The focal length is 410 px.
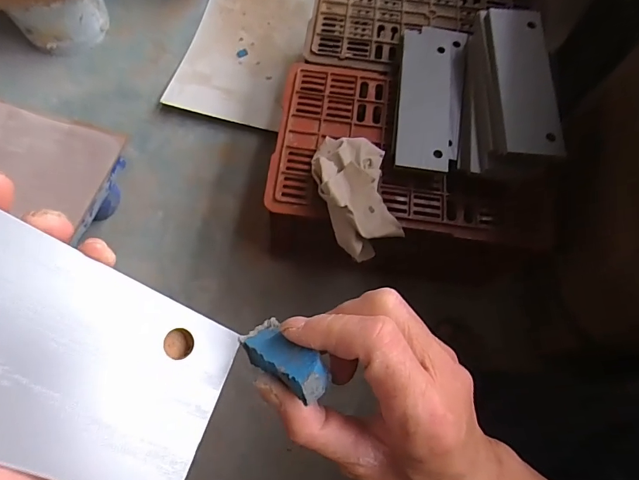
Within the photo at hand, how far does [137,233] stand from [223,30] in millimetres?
555

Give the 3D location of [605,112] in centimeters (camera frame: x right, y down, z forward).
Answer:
(40.7, -18.2, 60.5)

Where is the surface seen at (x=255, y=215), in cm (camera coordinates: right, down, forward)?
(-13.8, -5.3, 88.2)

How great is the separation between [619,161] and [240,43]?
0.829 metres

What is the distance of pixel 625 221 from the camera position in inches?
20.48

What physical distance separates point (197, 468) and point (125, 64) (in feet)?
2.883

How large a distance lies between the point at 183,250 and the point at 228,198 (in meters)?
0.150

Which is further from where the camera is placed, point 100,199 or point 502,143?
point 100,199

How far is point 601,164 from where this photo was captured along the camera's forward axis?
58.7cm

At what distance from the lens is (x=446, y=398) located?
18.1cm

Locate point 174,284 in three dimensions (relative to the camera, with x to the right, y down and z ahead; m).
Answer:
(-0.282, 0.086, 0.790)

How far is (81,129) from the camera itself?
72.8 cm

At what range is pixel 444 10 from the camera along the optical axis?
2.536ft

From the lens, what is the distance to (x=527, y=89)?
0.599m

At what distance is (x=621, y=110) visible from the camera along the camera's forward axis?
1.907ft

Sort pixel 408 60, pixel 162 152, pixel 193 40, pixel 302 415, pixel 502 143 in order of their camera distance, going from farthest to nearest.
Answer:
pixel 193 40, pixel 162 152, pixel 408 60, pixel 502 143, pixel 302 415

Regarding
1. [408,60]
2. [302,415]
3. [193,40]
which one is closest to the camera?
[302,415]

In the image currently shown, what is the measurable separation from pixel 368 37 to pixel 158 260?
575 mm

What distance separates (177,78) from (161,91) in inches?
1.86

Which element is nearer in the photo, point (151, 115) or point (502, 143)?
point (502, 143)

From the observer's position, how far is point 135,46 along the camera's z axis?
0.977 metres

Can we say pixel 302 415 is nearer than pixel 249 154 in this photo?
Yes

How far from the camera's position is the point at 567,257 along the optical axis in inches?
24.95
